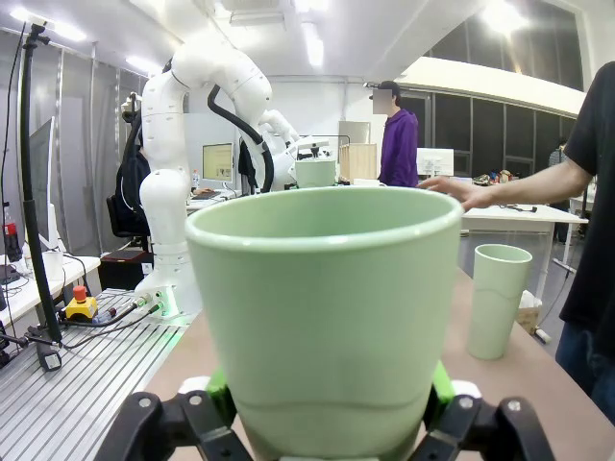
Query: Which is further off, pixel <315, 63> or pixel <552, 351>?
1: pixel <315, 63>
2: pixel <552, 351>
Result: 1: pixel <315, 63>
Query: In this picture, how far from the camera is pixel <383, 441>?
1: 0.06 m
2: 0.04 m
3: 0.09 m
Result: 3: 0.09 m
Query: How distant is pixel <78, 56> from pixel <383, 441>?
1: 4.71 m
2: 8.37 m
3: 14.88 m
4: 26.45 m
Result: 1: 4.71 m
Query: How far does the camera sit from pixel <549, 216>?
1: 1.87 m
2: 3.91 m
Result: 1: 1.87 m
